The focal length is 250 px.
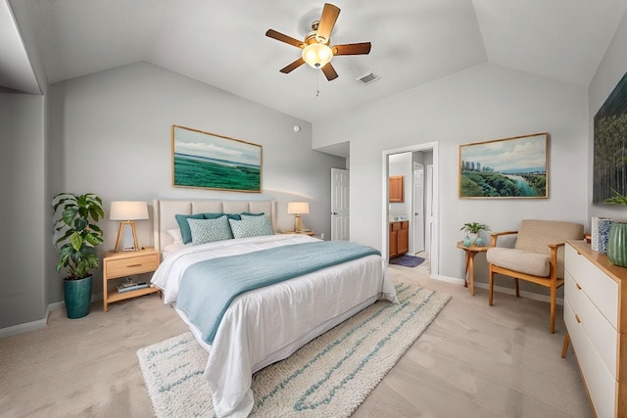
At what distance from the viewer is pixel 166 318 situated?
252cm

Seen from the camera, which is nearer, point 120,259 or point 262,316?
point 262,316

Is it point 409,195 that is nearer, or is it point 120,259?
point 120,259

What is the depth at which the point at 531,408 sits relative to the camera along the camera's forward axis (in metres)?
1.42

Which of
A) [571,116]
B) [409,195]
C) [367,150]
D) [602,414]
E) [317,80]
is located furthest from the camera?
[409,195]

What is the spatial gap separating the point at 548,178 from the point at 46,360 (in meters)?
5.12

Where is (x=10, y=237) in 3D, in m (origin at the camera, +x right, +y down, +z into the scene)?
(-2.77, 0.26, 2.24)

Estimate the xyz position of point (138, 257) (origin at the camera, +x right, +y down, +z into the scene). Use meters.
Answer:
(-2.01, 0.56, 2.83)

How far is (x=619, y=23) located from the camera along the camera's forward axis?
1.79 metres

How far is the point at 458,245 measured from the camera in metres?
3.28

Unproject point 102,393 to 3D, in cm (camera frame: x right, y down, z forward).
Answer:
(-132, 115, 154)

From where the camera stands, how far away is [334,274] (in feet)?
7.15

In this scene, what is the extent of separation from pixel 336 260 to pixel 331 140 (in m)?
3.43

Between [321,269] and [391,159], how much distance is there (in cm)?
431

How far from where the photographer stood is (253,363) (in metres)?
1.60

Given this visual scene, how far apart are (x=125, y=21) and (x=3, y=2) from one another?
46.3 inches

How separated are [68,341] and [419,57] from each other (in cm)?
475

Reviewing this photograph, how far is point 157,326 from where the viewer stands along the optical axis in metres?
2.36

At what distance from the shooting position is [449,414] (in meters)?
1.39

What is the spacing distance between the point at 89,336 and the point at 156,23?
3.10m

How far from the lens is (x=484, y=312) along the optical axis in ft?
8.59

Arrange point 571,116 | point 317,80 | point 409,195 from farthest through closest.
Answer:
point 409,195 → point 317,80 → point 571,116
